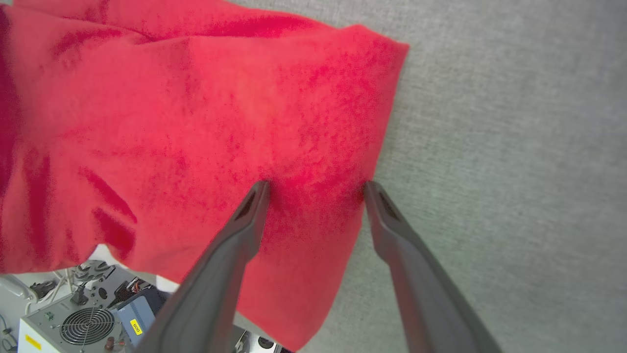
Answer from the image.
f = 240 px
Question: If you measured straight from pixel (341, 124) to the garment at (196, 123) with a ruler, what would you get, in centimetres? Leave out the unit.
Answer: 8.1

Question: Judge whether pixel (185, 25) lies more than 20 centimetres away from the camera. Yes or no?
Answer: No.

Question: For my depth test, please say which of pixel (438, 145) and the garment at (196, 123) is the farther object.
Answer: garment at (196, 123)

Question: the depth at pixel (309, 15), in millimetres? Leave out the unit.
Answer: 115

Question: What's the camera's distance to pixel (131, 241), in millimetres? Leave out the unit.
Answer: 158

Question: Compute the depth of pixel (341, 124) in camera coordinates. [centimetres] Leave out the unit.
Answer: 11.4

